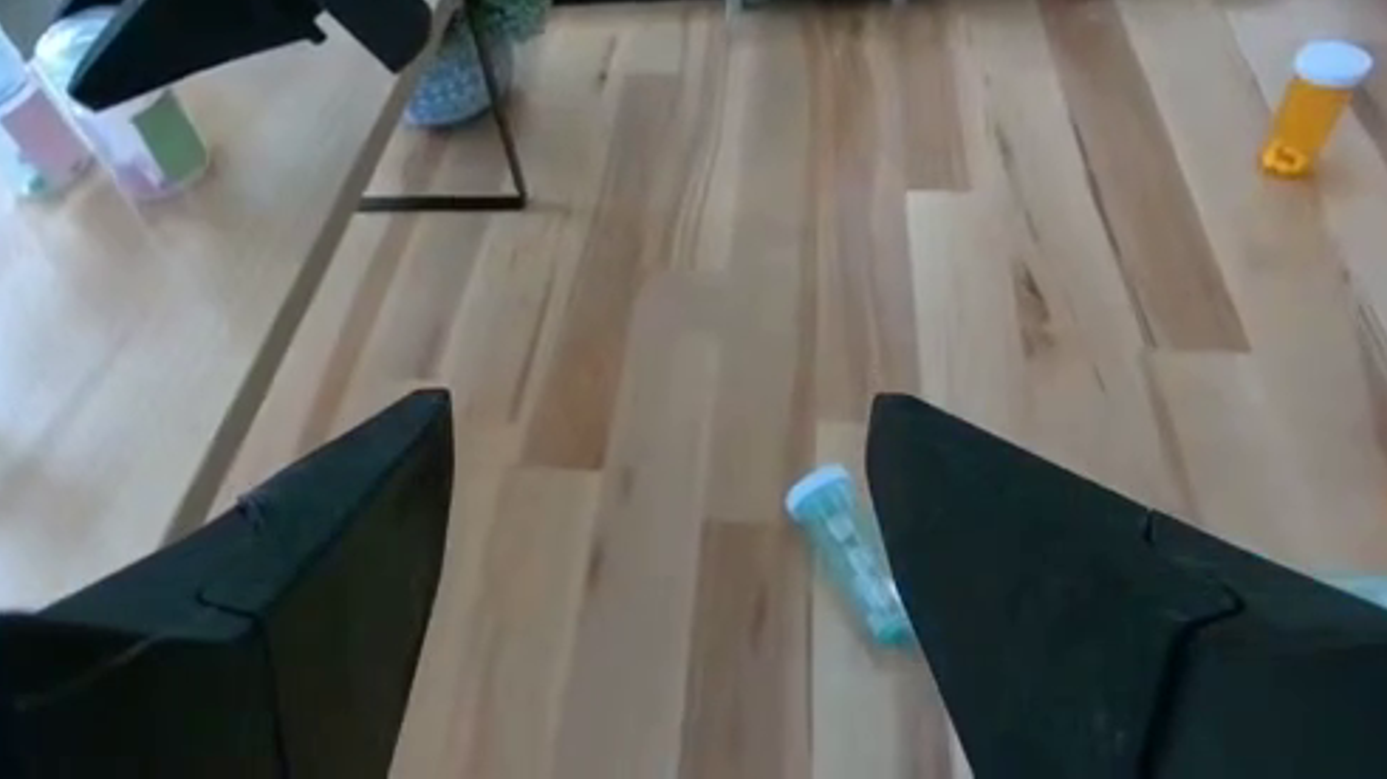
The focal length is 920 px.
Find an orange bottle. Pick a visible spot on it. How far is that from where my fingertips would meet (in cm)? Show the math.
Where the fingertips would meet: at (681, 438), depth ≈ 11.0 cm
Orange bottle: at (1334, 63), depth ≈ 39.9 cm
Forward = object depth - fingertip depth = 39.9 - 11.0 = 28.9 cm
Right of the fingertips ≈ 31.5 cm
Down from the fingertips ≈ -11.4 cm
Distance = √(forward² + right² + down²) = √(28.9² + 31.5² + (-11.4)²) = 44.2 cm
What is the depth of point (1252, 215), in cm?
42.4
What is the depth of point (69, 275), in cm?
30.8
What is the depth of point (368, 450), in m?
0.086
